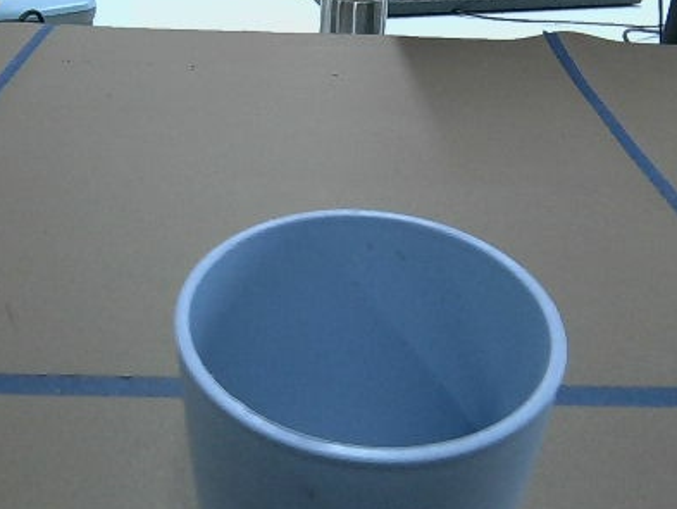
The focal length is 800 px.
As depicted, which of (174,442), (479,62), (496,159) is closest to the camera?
(174,442)

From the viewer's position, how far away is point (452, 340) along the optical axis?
0.200 metres

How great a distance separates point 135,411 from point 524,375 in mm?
156

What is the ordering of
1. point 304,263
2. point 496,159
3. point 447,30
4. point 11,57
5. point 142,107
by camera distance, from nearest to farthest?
point 304,263
point 496,159
point 142,107
point 11,57
point 447,30

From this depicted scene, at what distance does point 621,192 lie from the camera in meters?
0.438

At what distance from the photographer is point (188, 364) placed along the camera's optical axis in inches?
5.81

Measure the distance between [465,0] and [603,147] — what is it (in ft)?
1.997

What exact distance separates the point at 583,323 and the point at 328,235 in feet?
0.597

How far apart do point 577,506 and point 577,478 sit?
0.038 feet

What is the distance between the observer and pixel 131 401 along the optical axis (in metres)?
0.285

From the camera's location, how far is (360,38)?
24.50 inches

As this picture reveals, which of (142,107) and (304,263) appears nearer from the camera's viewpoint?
(304,263)

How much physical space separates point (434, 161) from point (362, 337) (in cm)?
26.2

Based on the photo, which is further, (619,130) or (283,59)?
(283,59)

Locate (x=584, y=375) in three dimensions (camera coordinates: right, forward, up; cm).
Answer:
(9.4, 31.3, -4.6)

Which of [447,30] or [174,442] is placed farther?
[447,30]

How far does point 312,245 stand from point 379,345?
0.035 metres

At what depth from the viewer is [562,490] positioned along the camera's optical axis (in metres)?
0.266

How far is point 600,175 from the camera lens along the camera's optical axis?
45.4 centimetres

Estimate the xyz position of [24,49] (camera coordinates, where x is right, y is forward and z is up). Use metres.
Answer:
(-0.231, 0.566, 0.151)

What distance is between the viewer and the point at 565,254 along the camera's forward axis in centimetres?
38.4

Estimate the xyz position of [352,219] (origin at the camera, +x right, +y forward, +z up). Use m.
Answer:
(0.003, 0.194, 0.008)

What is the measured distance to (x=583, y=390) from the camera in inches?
12.03
